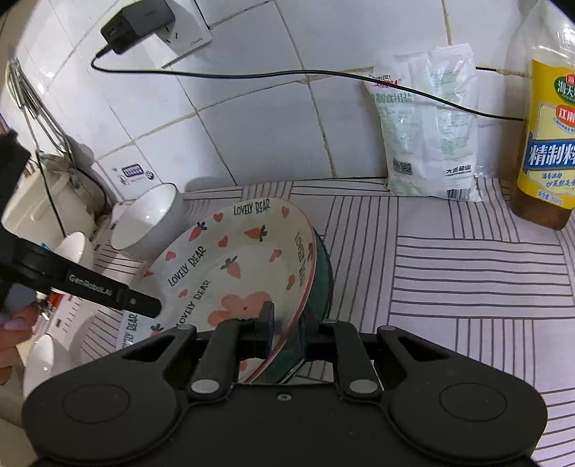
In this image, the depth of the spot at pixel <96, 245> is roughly 44.2 cm.
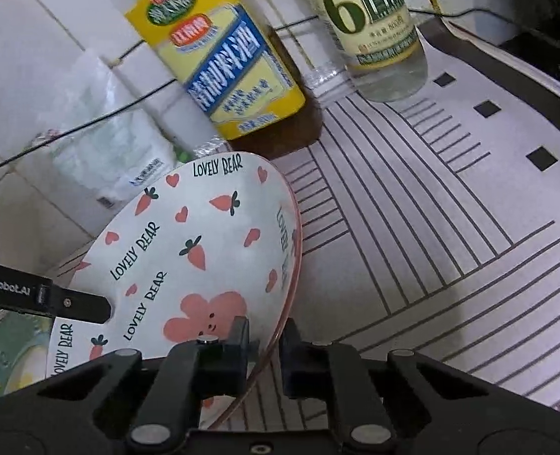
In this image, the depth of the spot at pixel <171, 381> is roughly 7.4 cm.
